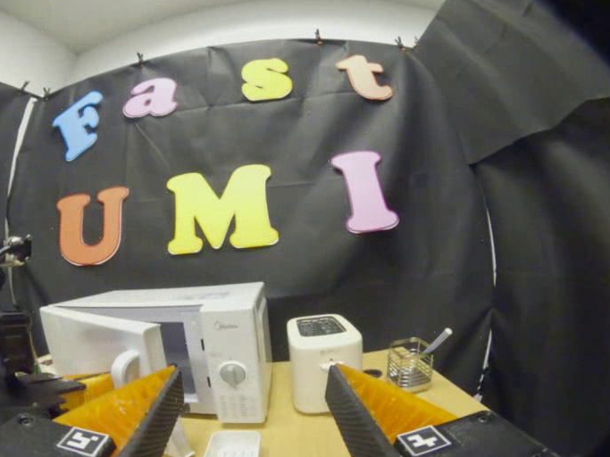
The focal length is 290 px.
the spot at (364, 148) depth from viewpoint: 95.7 cm
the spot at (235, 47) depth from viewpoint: 104.7 cm
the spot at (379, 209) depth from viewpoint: 90.8 cm
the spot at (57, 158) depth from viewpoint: 83.9 cm
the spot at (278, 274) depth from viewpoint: 86.3 cm
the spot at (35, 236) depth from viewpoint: 76.0 cm
